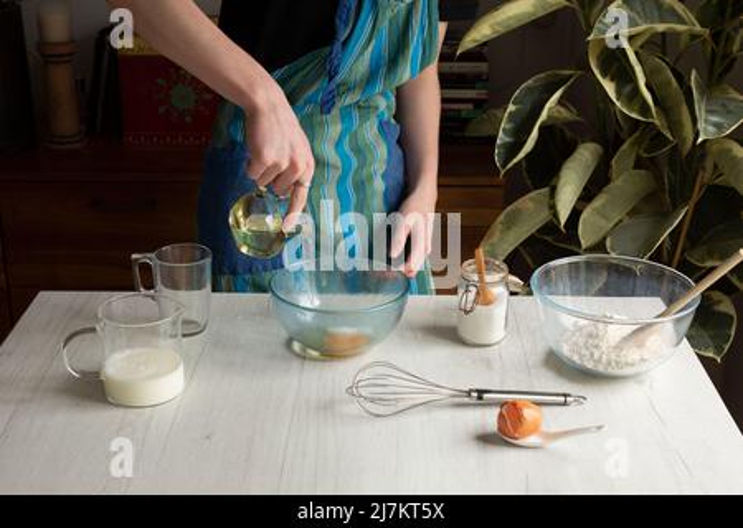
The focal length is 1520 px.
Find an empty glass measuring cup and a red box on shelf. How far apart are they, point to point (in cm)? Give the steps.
Empty glass measuring cup: at (180, 281), depth: about 185.7 cm
Red box on shelf: at (162, 101), depth: about 286.8 cm
Offset in the image plane: about 36.6 cm
Depth offset = 286.8 - 185.7 = 101.1 cm
Distance = sqrt(offset in the image plane^2 + depth offset^2) = sqrt(36.6^2 + 101.1^2) = 107.5 cm
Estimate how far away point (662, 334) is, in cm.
177.0
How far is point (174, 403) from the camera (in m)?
1.712
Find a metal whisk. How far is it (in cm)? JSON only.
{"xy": [421, 391], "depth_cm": 173.4}
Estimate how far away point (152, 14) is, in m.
1.807
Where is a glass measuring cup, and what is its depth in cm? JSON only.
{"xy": [136, 350], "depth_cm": 174.6}
